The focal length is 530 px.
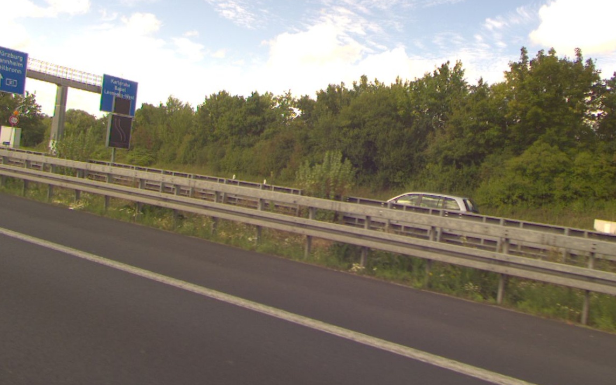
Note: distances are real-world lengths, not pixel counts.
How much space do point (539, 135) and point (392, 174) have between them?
12.4 metres

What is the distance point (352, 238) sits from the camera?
9974 millimetres

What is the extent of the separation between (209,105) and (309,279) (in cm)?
6806

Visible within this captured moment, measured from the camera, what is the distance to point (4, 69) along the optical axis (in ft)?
150

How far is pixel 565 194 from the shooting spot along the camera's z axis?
34516 mm

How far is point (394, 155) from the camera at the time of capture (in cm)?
4336

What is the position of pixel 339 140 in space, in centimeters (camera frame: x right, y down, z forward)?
(292, -451, 4759)

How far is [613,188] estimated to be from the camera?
33.4 m

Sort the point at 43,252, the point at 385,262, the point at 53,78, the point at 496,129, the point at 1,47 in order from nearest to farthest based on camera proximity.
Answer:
1. the point at 43,252
2. the point at 385,262
3. the point at 496,129
4. the point at 1,47
5. the point at 53,78

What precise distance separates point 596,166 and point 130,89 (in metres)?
43.8

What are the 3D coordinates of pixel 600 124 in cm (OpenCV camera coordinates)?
(2273, -509, 3965)

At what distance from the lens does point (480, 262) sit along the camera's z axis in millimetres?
8557

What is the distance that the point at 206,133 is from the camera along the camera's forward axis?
239ft

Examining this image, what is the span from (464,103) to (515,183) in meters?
9.10

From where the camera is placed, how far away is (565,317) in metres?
8.05

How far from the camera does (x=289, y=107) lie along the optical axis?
63.0m

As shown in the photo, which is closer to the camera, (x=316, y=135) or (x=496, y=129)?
(x=496, y=129)

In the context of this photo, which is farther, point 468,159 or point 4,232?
point 468,159

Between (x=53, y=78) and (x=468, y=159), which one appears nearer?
(x=468, y=159)

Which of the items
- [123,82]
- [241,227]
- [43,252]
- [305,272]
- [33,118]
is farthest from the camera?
[33,118]

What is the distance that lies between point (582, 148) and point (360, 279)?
32.3 m

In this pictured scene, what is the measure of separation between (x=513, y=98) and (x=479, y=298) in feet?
116

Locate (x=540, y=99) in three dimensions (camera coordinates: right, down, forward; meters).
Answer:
(16.32, -6.28, 36.16)
